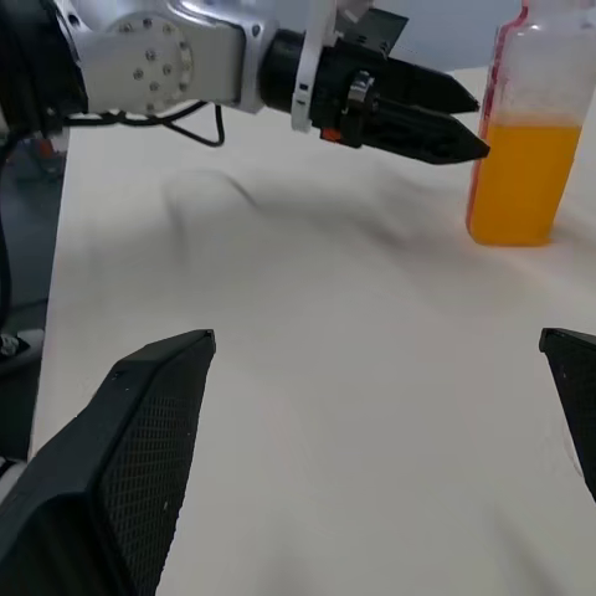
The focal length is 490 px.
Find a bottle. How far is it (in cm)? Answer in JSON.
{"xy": [549, 50], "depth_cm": 27.0}
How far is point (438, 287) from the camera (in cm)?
28.5
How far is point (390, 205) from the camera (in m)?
0.366
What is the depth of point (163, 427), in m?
0.074
